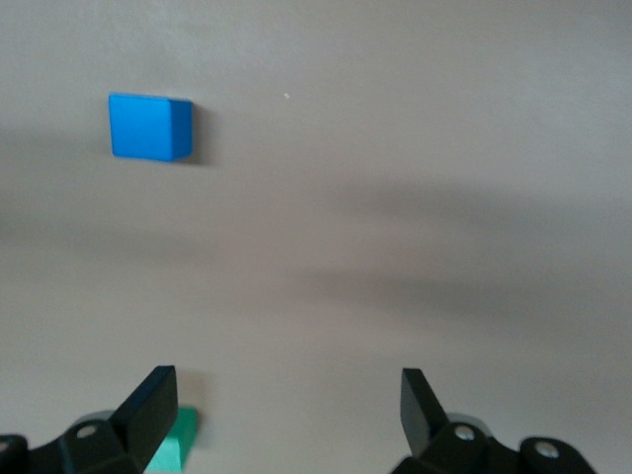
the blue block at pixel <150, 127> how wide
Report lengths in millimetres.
Just about 66 mm.
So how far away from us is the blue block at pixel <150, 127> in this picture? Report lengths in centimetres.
Maybe 29.8 cm.
